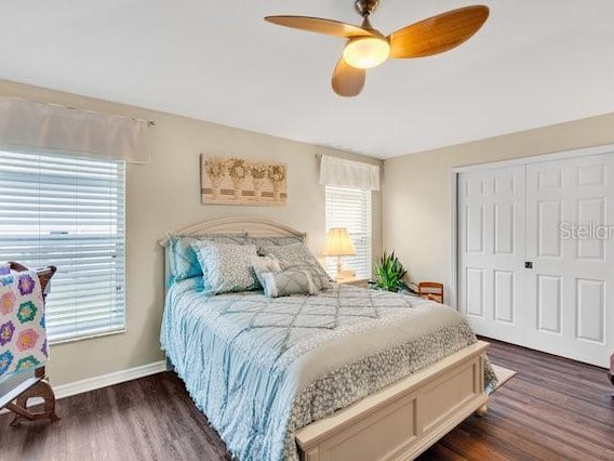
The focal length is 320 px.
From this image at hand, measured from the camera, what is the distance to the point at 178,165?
3.04 m

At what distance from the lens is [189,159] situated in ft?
10.2

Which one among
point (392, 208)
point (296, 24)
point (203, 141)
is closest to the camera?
point (296, 24)

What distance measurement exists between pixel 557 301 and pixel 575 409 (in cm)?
128

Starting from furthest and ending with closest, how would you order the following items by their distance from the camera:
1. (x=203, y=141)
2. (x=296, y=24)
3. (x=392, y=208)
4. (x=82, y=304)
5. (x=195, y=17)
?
(x=392, y=208) → (x=203, y=141) → (x=82, y=304) → (x=195, y=17) → (x=296, y=24)

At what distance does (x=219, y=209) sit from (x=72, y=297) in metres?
1.41

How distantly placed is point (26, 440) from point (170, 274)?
1.37 meters

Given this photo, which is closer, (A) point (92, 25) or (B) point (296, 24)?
(B) point (296, 24)

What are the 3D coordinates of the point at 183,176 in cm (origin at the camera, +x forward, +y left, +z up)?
(306, 117, 51)

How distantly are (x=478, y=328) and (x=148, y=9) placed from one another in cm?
428

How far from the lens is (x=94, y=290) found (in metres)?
2.67

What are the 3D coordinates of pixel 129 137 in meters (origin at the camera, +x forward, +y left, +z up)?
(2.75, 1.51, 0.79)

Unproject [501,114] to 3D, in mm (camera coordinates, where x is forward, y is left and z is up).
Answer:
(2986, -1838, 1099)

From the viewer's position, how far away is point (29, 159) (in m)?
2.43

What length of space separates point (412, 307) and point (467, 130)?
7.75 feet

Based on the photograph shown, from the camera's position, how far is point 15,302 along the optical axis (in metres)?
1.73

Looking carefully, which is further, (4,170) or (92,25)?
(4,170)

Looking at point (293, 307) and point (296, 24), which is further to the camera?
point (293, 307)

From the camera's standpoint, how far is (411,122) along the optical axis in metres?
3.30

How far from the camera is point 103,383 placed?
8.67 feet

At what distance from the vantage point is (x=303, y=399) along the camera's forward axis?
1.30 m

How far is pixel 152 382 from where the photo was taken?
2735 millimetres

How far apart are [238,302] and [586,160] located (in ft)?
11.2
